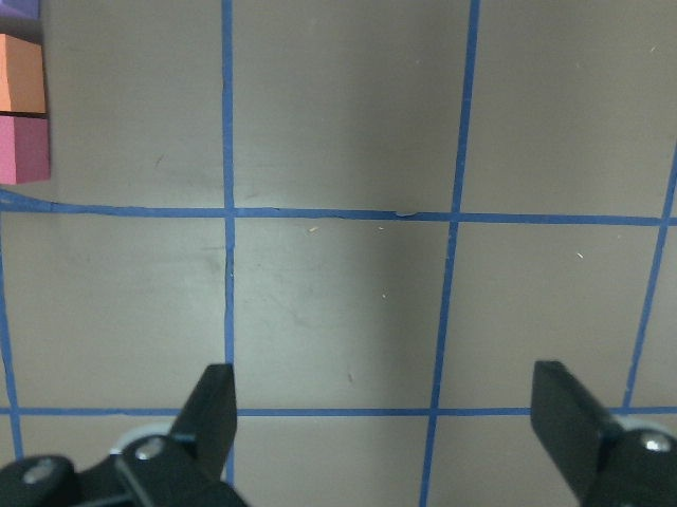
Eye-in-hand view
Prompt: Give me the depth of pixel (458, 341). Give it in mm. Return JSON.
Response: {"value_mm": 572}

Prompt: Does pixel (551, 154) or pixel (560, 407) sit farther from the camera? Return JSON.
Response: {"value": "pixel (551, 154)"}

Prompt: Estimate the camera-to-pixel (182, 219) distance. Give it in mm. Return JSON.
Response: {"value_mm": 515}

